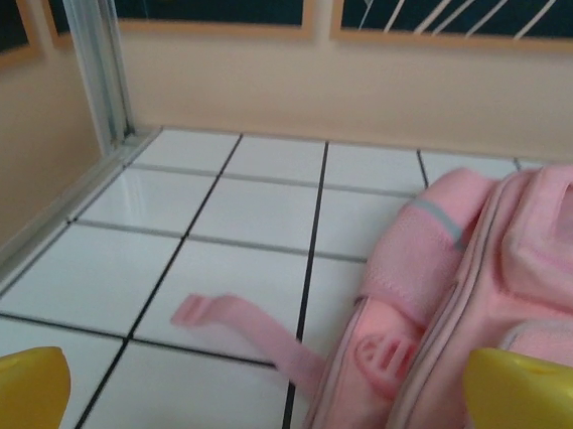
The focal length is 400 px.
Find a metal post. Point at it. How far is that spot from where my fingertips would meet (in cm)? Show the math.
Where the fingertips would meet: pixel (263, 368), depth: about 9.4 cm
Metal post: pixel (104, 60), depth: about 46.4 cm
Forward = object depth - fingertip depth = 46.4 - 9.4 = 37.0 cm
Right of the fingertips: about -18.2 cm
Down from the fingertips: about -22.5 cm
Total distance = sqrt(forward^2 + right^2 + down^2) = sqrt(37.0^2 + (-18.2)^2 + (-22.5)^2) = 47.0 cm
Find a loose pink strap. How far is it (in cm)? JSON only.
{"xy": [240, 327], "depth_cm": 24.3}
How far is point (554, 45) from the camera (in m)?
0.393
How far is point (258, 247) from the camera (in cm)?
30.5
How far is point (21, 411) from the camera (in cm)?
7.7
